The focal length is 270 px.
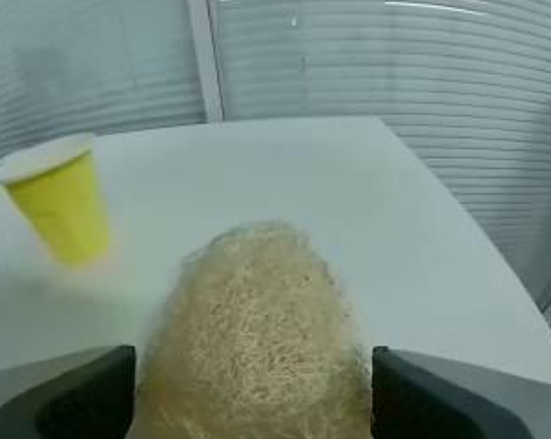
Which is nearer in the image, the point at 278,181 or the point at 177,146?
the point at 278,181

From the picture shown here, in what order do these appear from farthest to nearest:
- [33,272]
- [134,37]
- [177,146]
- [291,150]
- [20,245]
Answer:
[134,37] > [177,146] > [291,150] > [20,245] > [33,272]

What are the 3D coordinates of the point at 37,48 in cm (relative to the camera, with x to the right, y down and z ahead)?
(-49.8, -36.5, 40.3)

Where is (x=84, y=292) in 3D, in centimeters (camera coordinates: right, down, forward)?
(-12.0, 4.7, 14.9)

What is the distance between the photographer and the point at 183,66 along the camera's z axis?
1.461ft

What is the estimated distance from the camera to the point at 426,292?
14.0cm

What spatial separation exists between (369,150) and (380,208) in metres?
0.120

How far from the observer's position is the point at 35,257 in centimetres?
17.7

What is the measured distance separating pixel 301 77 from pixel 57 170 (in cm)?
43.5

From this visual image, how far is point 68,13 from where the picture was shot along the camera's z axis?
1.220 feet

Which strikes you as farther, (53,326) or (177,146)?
(177,146)

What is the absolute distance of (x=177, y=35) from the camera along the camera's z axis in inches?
16.25

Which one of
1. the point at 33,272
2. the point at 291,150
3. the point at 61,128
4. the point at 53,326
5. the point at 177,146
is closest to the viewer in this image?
the point at 53,326

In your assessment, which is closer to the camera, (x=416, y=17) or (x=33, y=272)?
(x=33, y=272)

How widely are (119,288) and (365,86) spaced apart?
489 millimetres

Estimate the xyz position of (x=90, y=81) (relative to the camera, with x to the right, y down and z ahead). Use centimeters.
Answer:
(-37.4, -28.4, 45.5)

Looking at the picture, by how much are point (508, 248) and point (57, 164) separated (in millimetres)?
932

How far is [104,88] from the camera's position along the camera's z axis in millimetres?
465

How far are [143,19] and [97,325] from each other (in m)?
0.512

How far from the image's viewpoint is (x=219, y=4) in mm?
384

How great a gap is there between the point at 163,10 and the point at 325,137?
0.368 metres

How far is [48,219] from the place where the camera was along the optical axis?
0.135 meters

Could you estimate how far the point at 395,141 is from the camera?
0.322 metres
